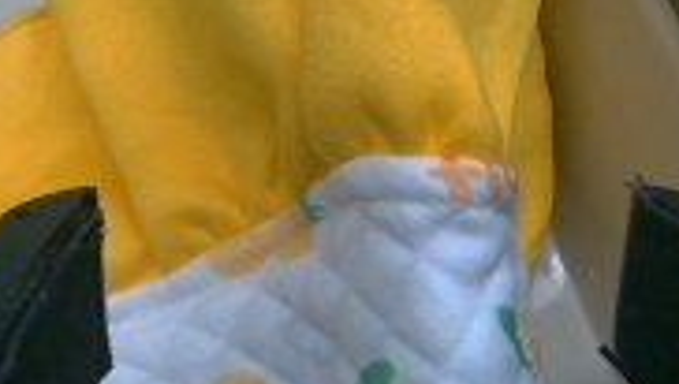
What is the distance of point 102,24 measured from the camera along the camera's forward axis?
15.6cm

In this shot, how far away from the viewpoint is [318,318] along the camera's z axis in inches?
5.15

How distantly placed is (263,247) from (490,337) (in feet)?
0.162

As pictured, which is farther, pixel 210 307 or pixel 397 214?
pixel 210 307

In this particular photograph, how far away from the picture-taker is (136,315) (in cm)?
15.2

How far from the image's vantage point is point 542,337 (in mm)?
196

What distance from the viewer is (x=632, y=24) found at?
147 millimetres

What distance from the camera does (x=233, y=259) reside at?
14.8 cm

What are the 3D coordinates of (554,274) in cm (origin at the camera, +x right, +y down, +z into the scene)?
(5.1, 2.0, 20.1)

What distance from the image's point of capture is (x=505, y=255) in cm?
11.6

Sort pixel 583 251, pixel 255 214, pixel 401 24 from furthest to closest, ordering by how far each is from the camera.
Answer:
1. pixel 583 251
2. pixel 255 214
3. pixel 401 24

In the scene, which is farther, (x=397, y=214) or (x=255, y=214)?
(x=255, y=214)

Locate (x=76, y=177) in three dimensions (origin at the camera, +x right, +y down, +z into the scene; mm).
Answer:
(-55, -3, 164)

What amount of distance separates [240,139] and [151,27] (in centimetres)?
2.9

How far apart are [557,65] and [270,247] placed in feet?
0.244

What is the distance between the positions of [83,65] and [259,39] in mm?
50

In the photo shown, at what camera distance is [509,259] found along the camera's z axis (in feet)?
0.381

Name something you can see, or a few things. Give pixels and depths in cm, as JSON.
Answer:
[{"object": "yellow cloth", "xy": [311, 9], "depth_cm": 11.7}]
